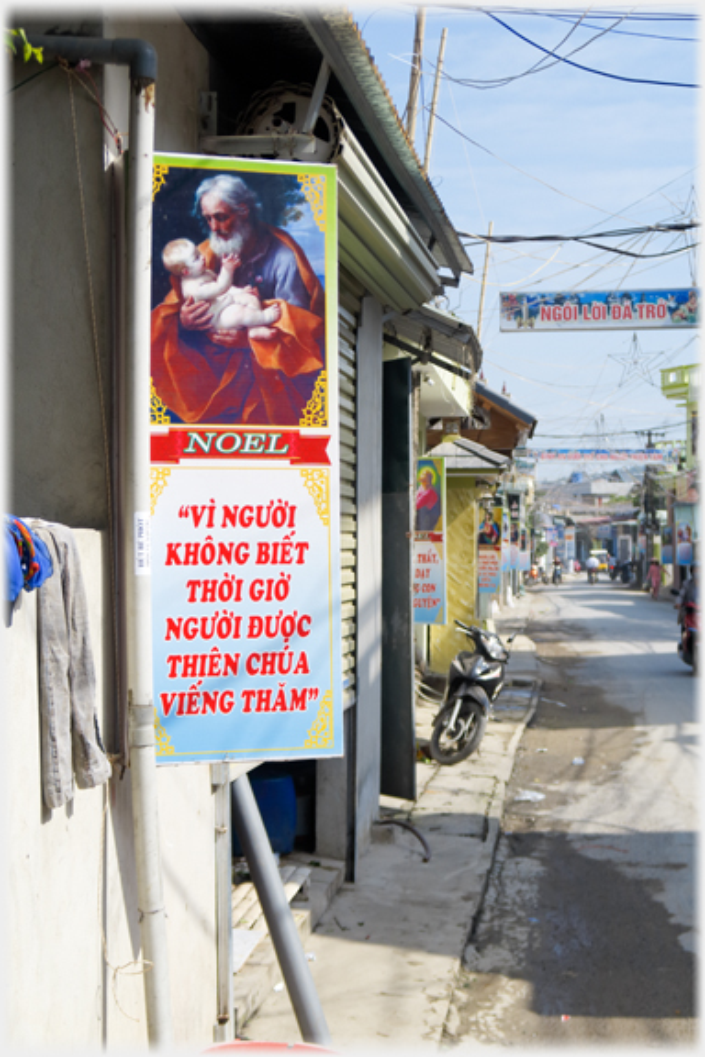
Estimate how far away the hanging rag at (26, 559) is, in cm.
266.6
